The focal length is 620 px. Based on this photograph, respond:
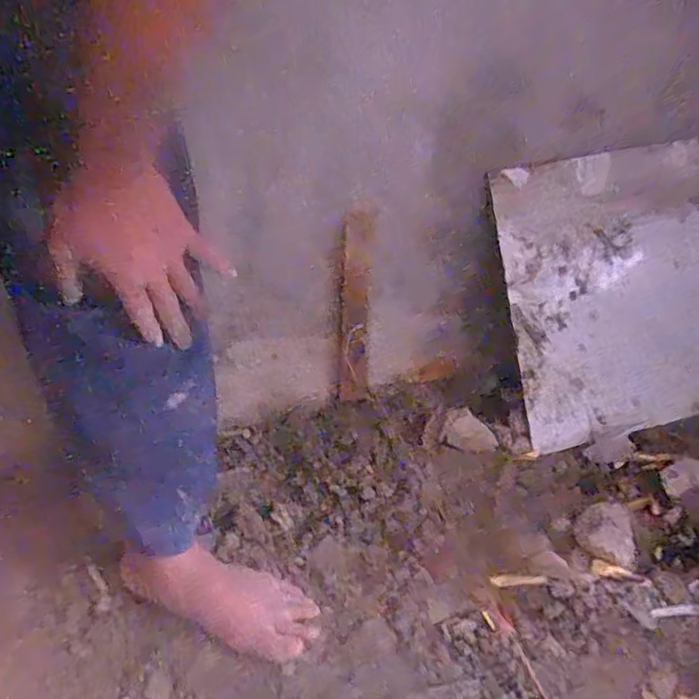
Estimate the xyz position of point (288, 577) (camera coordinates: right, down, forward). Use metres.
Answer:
(-0.068, 0.254, 0.690)

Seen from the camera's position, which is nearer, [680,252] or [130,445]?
[130,445]

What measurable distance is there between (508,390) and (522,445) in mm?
81

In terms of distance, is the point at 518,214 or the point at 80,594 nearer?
the point at 80,594

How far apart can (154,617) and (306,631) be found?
0.553 ft

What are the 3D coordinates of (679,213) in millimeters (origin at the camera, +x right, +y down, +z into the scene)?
(488, -200, 917)

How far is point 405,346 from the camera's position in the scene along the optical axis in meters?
0.926

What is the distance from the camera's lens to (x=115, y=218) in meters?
0.517

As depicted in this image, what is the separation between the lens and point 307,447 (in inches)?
34.44

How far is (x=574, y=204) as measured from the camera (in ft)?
2.874

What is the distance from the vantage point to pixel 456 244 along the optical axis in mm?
889

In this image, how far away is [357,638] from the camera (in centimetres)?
62.0

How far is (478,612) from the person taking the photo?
0.641 metres

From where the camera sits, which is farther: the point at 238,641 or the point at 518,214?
the point at 518,214

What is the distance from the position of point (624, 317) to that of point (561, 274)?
0.122 metres

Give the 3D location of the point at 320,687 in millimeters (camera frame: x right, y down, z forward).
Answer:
(-27, 312, 572)

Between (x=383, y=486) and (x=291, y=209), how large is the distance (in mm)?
379

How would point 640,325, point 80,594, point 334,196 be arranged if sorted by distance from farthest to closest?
1. point 640,325
2. point 334,196
3. point 80,594

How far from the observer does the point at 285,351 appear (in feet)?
2.900

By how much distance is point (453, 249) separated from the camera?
891mm

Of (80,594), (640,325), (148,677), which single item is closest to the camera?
(148,677)

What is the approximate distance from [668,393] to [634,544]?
30.4cm

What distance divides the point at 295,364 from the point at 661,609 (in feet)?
1.742
